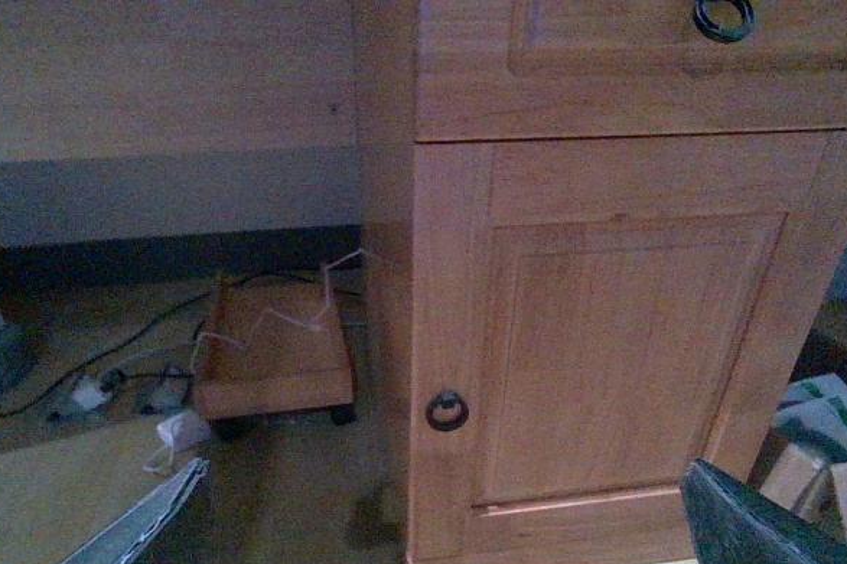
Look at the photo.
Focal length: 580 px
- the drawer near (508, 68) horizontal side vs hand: right
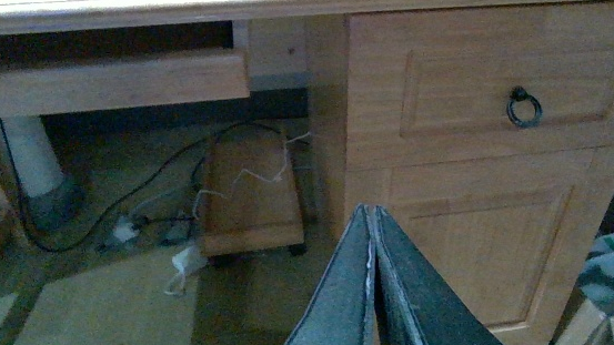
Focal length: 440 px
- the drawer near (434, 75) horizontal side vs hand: right
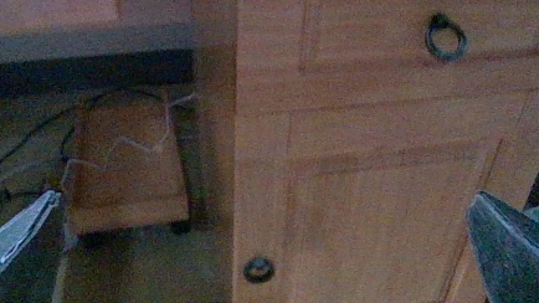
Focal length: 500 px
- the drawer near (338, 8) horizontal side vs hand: right
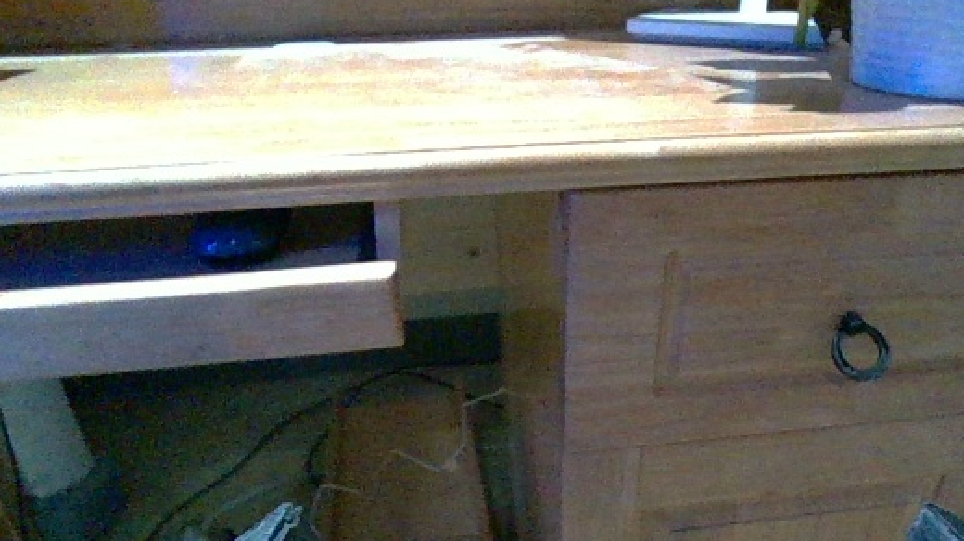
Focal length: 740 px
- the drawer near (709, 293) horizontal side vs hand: right
